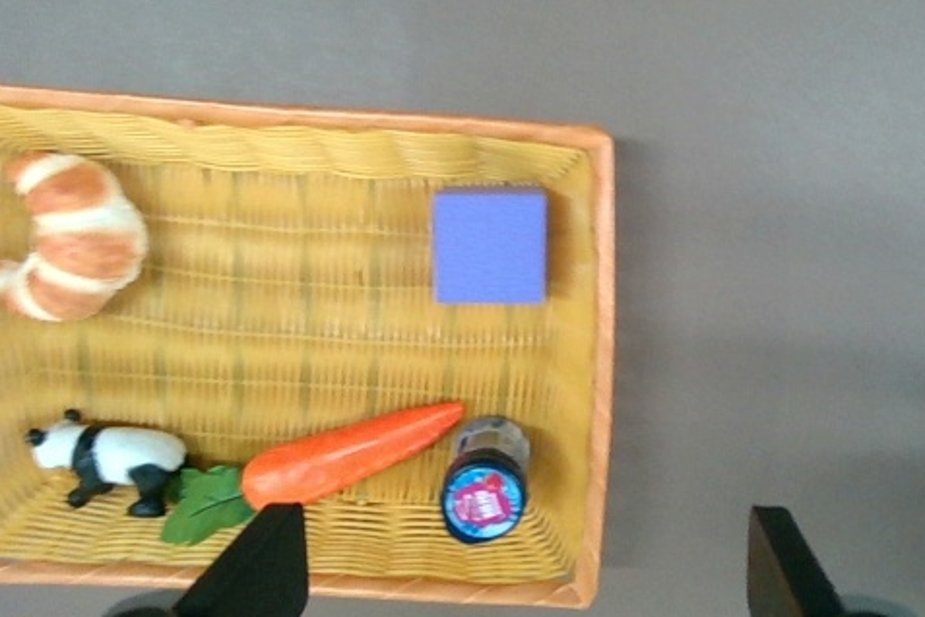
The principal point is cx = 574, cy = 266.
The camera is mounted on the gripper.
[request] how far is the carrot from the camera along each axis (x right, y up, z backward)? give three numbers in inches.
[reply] (-5.4, -4.6, -18.3)
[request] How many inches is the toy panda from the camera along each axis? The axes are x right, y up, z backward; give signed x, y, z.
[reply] (-11.3, -4.6, -17.9)
